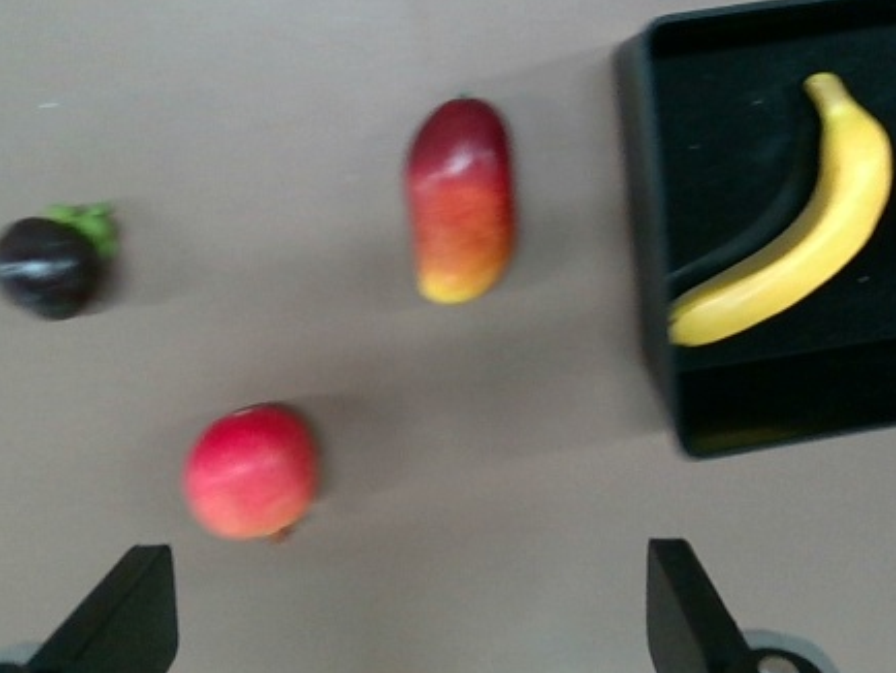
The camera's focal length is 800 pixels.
For the TCP to aim directly at the box located at (x=657, y=290), the required in-plane correction is 113 mm right and 20 mm up.
From the look of it, the box located at (x=657, y=290) is 435 mm from the camera.
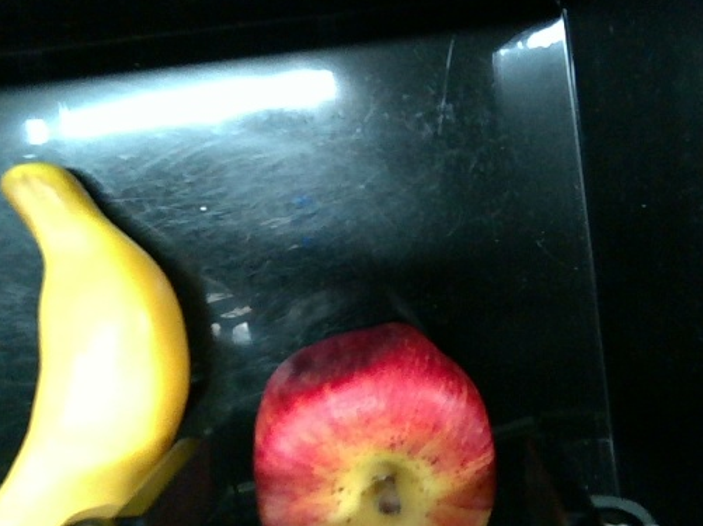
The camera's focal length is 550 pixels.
From the look of it, the apple is 131 mm from the camera.
